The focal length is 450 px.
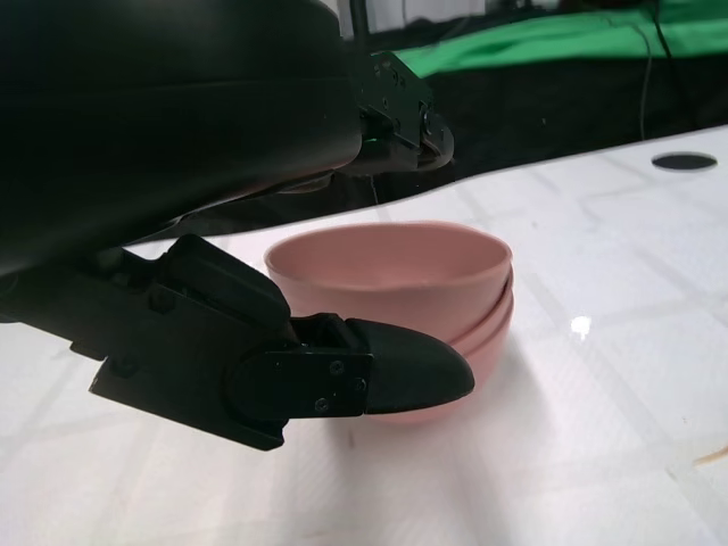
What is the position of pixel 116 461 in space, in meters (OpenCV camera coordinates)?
(-0.145, 0.108, 0.256)

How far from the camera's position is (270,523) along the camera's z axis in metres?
0.208

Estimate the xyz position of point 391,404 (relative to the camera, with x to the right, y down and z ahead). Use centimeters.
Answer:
(0.6, 3.4, 11.7)

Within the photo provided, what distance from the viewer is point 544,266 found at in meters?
0.361

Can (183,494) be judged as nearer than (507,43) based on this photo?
Yes

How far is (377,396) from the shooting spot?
11.4 cm

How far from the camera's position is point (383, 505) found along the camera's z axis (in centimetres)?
20.7

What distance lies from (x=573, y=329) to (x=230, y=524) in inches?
8.97

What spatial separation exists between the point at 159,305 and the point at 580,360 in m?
0.249

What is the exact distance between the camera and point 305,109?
77mm

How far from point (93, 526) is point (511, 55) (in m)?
0.779

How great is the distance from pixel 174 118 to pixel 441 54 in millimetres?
823

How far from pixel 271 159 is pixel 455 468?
19.1cm

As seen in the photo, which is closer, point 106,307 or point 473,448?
point 106,307

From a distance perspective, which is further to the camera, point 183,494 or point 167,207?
point 183,494

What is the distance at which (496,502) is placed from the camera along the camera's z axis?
19.9 cm

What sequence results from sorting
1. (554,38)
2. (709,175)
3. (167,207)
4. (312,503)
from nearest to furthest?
(167,207), (312,503), (709,175), (554,38)

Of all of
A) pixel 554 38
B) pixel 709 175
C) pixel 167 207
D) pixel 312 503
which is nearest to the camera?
pixel 167 207

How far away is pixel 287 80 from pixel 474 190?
0.479 m

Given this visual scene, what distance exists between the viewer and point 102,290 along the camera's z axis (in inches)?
3.00

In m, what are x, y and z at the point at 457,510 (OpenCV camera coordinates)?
(0.039, 0.105, 0.198)

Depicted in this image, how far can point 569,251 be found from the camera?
0.374 m

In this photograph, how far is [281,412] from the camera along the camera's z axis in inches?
3.96
